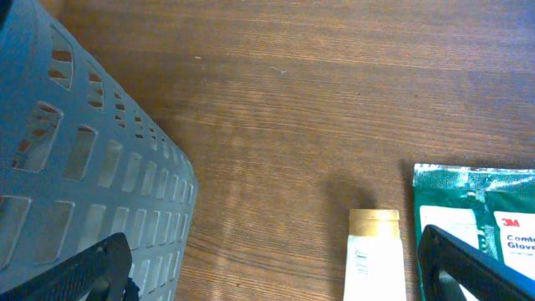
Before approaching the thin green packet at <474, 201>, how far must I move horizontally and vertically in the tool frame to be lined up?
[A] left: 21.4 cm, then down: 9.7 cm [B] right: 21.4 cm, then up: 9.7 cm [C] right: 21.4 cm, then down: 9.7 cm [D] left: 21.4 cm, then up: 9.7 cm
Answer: C
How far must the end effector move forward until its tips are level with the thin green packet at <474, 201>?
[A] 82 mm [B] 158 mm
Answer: B
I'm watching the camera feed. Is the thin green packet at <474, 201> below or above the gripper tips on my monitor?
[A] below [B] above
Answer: B
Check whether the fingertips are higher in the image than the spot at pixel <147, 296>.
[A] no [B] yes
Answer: B
